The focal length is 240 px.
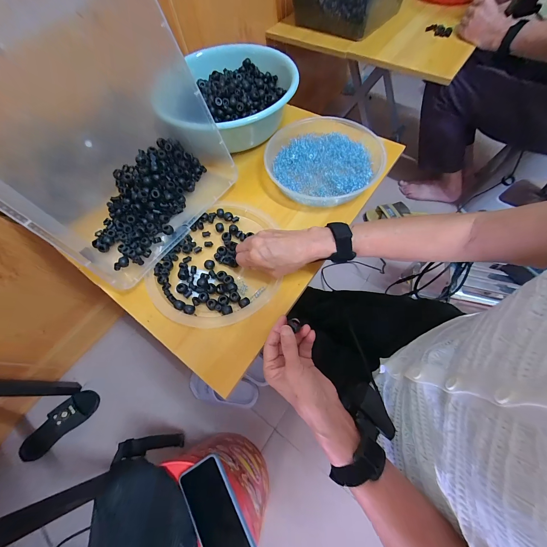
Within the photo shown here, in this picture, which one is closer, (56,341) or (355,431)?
(355,431)

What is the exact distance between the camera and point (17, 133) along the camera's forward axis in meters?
0.349

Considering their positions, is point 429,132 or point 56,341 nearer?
point 56,341

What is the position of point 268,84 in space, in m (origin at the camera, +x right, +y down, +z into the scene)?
(-0.012, -0.426, 0.542)

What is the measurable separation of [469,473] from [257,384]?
66.3 cm

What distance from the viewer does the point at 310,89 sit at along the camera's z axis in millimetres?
1083

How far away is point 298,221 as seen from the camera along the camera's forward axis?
448mm

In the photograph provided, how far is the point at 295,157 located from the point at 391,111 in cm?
101.4

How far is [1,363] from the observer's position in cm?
64.5

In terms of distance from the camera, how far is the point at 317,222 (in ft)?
1.473

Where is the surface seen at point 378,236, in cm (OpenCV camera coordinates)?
(14.2, -5.0, 32.5)

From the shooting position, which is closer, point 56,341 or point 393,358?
point 393,358

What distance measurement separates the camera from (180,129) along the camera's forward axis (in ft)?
1.493

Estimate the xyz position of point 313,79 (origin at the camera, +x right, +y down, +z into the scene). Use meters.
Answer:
(0.176, -0.851, 1.054)

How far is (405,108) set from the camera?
1.173m

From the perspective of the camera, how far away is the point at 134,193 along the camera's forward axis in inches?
17.58

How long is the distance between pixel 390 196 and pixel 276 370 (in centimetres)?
106.0

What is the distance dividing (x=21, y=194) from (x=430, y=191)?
1.237 meters

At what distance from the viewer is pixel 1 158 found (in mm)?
336

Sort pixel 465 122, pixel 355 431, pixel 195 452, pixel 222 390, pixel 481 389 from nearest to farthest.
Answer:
pixel 481 389 → pixel 355 431 → pixel 222 390 → pixel 195 452 → pixel 465 122

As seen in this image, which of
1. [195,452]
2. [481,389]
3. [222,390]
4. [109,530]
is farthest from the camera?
[195,452]

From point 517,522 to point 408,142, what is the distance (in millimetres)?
1514

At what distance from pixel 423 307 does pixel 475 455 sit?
0.307 meters
